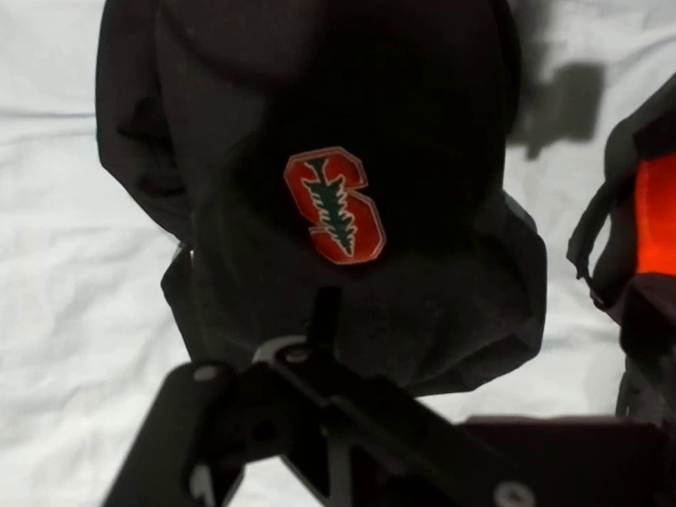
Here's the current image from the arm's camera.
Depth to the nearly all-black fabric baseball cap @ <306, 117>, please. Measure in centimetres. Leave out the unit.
20.9

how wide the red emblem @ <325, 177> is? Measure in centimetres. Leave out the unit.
2.8

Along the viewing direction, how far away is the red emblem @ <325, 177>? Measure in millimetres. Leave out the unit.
213

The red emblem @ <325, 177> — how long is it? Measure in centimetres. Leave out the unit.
5.0

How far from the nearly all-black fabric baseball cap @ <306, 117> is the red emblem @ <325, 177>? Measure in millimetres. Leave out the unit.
25

